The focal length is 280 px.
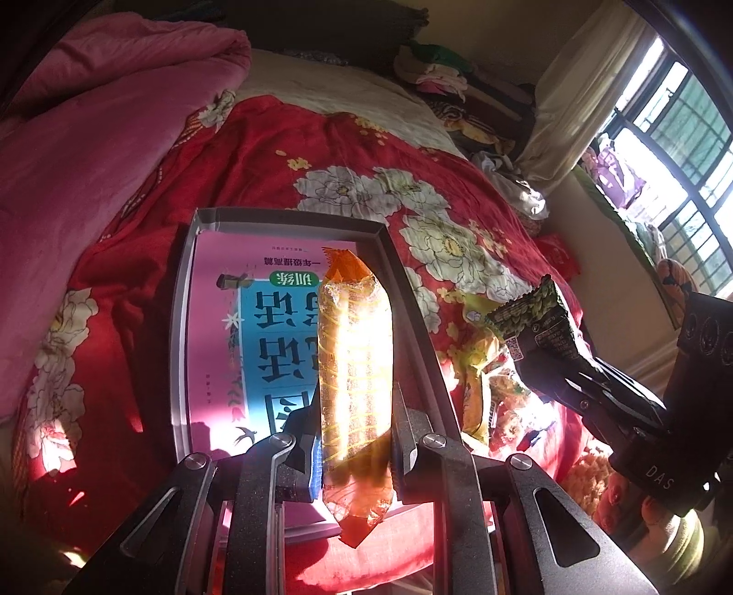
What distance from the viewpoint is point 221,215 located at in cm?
25.7

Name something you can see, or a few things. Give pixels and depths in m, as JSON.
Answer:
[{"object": "grey box", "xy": [180, 321], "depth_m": 0.198}, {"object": "orange snack packet", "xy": [355, 375], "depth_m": 0.086}, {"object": "red floral bedspread", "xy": [284, 151], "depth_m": 0.384}]

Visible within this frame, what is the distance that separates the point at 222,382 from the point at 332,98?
2.826 ft

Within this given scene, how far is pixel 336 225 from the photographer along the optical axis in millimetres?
317

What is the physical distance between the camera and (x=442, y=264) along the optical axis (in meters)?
0.376

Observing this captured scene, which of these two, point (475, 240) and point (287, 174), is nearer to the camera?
point (287, 174)

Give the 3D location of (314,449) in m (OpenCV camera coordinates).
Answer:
(-0.014, 0.041, 0.077)

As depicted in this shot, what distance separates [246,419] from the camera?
0.194 meters

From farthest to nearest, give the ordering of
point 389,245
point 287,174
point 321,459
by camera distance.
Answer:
point 287,174
point 389,245
point 321,459

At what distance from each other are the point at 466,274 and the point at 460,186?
314 mm

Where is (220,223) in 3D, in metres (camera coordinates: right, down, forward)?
(-0.149, -0.096, 0.263)

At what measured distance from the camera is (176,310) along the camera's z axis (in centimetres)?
18.9

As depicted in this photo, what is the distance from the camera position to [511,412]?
26.8 cm

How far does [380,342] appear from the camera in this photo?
0.091 m

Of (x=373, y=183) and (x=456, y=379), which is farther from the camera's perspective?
(x=373, y=183)

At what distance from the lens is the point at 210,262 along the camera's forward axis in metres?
0.245

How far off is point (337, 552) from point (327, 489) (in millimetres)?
148

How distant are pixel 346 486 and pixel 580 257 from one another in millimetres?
1855
